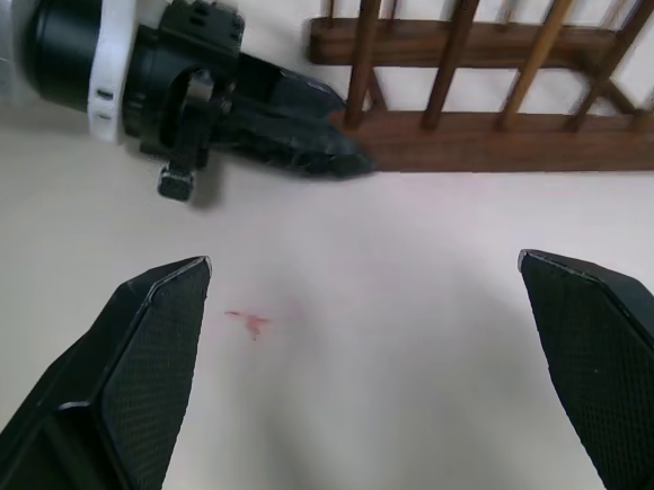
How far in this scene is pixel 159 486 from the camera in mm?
72

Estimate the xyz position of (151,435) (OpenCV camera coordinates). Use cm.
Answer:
(-2.8, 3.0, 7.0)

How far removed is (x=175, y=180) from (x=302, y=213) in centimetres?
5.6

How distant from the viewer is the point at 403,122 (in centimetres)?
21.0

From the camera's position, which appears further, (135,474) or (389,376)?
(389,376)

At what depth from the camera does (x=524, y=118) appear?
0.713 ft

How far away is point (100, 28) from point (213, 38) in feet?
0.121

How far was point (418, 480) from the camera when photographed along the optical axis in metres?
0.131

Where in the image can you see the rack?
(509, 143)

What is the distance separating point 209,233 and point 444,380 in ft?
0.352

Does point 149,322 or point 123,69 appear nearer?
point 149,322

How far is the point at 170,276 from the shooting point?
0.265 feet

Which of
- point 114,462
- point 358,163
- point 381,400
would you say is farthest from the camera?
point 358,163

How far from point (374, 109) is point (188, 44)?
0.315 ft

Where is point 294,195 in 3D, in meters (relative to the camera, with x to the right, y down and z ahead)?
(-0.015, -0.023, 0.202)

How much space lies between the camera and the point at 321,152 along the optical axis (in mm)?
190

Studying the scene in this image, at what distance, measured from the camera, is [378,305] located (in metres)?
0.169

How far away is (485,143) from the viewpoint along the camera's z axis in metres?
0.213
